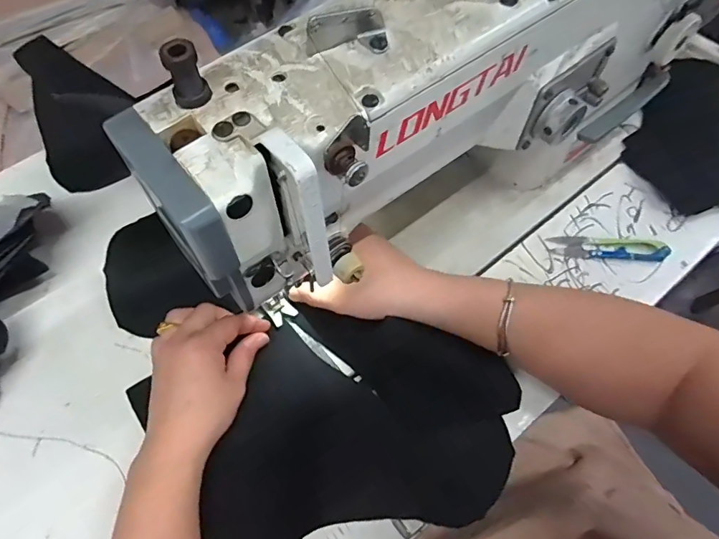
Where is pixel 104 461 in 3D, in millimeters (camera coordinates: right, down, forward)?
(-199, 149, 364)

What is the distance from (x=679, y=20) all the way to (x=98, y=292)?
530 mm

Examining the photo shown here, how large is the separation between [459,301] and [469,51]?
6.76 inches

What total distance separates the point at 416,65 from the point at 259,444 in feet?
0.891

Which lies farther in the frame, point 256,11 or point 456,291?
point 256,11

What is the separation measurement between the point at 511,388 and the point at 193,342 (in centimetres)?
24.1

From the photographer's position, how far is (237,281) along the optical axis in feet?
0.912

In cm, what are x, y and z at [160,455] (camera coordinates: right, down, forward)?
(-13.4, 12.5, 31.5)

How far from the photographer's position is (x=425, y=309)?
361mm

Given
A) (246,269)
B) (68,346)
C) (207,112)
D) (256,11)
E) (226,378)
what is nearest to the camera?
(207,112)

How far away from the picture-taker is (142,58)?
1192mm

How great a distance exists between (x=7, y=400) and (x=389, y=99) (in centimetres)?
39.0

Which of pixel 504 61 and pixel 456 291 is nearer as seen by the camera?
pixel 504 61

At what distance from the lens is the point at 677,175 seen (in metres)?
0.554

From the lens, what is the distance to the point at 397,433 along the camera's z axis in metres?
0.358

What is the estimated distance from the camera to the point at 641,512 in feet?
1.439

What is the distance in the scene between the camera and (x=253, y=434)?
348 mm

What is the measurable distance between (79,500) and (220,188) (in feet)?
0.968

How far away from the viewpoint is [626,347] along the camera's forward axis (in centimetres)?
34.1

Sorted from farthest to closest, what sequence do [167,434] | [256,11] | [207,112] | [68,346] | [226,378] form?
1. [256,11]
2. [68,346]
3. [226,378]
4. [167,434]
5. [207,112]

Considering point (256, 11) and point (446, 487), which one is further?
point (256, 11)

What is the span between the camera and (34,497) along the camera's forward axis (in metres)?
0.352

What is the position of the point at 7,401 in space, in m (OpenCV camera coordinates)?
(-0.291, 0.109, 0.383)
